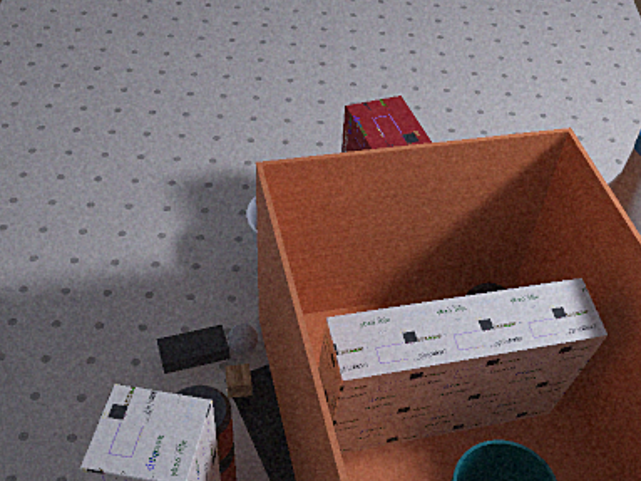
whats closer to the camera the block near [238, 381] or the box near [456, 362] The box
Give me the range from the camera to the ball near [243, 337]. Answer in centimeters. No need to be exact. 83 centimetres
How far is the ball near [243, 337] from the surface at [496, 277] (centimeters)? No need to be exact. 29 centimetres
